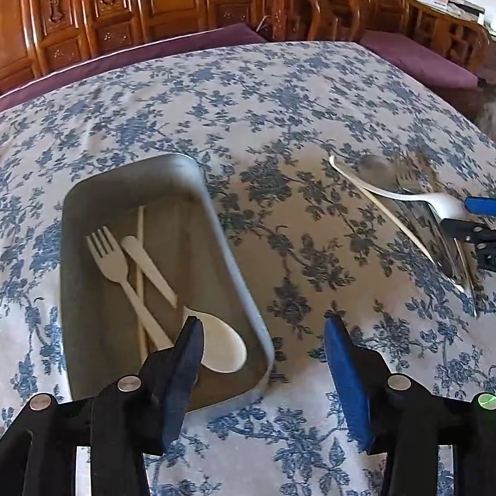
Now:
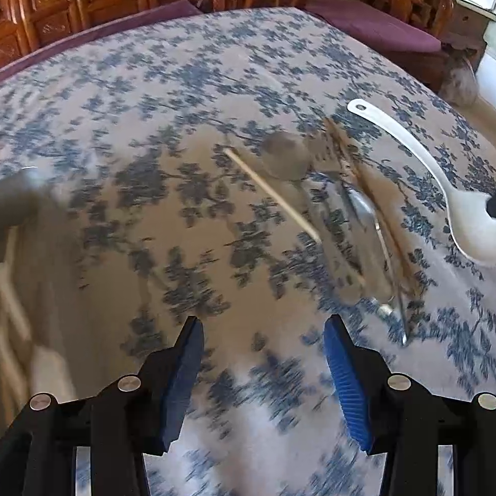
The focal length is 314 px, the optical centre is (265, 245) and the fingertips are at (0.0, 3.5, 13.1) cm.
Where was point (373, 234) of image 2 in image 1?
[447, 237]
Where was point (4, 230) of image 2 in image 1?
[130, 208]
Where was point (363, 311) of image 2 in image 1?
[445, 289]
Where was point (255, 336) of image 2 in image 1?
[375, 301]
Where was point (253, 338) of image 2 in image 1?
[374, 303]
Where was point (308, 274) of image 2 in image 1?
[405, 261]
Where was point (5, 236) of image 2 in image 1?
[135, 213]
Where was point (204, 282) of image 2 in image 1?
[334, 261]
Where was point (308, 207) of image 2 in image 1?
[400, 214]
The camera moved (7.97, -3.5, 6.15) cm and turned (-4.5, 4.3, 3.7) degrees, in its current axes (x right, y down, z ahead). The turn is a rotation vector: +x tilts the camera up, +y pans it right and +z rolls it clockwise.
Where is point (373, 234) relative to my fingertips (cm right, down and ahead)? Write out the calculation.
Match in image 1: (447, 237)
Lens distortion: too large to triangulate
Estimated depth ≈ 23.8 cm
Right of the camera ≈ 8.5 cm
Down from the camera ≈ -0.8 cm
Offset = (right, down, depth) - fingertips = (8.5, -0.8, 23.8) - (0.0, 3.5, 13.1) = (8.5, -4.3, 10.7) cm
Would closing now pinch that exact spot? no
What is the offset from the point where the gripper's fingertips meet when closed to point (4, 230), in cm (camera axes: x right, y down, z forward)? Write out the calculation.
Match in image 1: (130, 208)
Lens distortion: too large to triangulate
Estimated depth ≈ 21.0 cm
Right of the camera ≈ -23.6 cm
Down from the camera ≈ -1.4 cm
Offset = (right, down, depth) - fingertips = (-23.6, -1.4, 21.0) - (0.0, 3.5, 13.1) = (-23.6, -4.9, 7.9) cm
Would closing now pinch that exact spot? no
